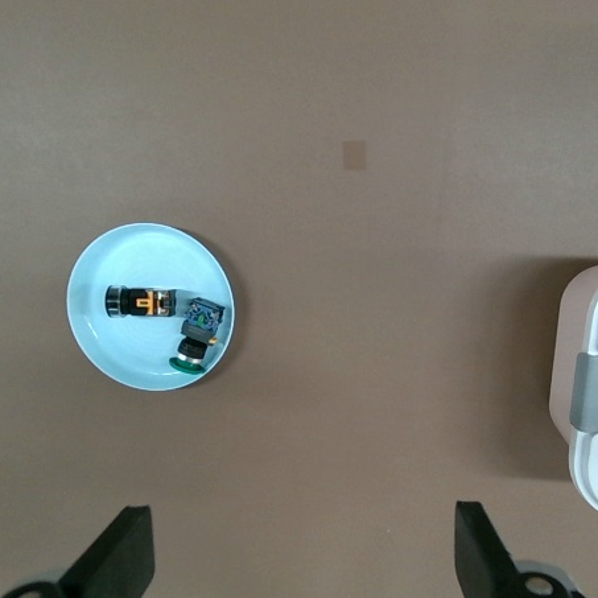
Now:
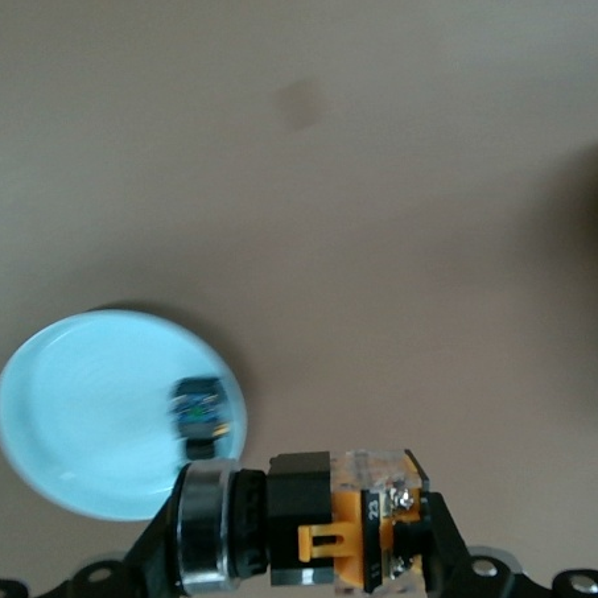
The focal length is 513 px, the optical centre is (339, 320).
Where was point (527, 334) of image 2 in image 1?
[449, 371]
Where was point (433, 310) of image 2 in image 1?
[389, 325]
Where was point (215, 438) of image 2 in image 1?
[205, 347]
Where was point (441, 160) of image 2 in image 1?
[431, 225]
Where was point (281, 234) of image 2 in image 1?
[309, 230]
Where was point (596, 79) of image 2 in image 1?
[548, 215]
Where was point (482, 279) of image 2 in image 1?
[430, 316]
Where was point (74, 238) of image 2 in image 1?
[179, 177]
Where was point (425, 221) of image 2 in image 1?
[406, 260]
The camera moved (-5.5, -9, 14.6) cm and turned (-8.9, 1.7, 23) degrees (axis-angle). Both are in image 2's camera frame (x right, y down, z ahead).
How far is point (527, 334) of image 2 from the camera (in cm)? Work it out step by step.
Same point in image 1: (449, 371)
Lens distortion: small
Without the rotation = (449, 371) rotated by (8.9, -1.7, -23) degrees = (429, 249)
Disparity in x = 429 - 527 = -98 px
Pixels from centre = 429 - 339 = 90 px
Depth = (focal length * move right - pixels from centre * move ahead) / disparity = (513 * (-5.5) - 90 * 14.6) / (-98) = (-2821.5 - 1314) / (-98) = -4135.5 / (-98) = 42.2 cm
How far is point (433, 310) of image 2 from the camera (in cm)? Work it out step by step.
Same point in image 1: (389, 325)
Lens distortion: small
Without the rotation = (389, 325) rotated by (8.9, -1.7, -23) degrees = (357, 230)
Disparity in y = 230 - 310 = -80 px
Pixels from centre = 230 - 320 = -90 px
Depth = (focal length * move down - pixels from centre * move ahead) / disparity = (513 * (-9) - (-90) * 14.6) / (-80) = (-4617 - (-1314)) / (-80) = -3303 / (-80) = 41.3 cm
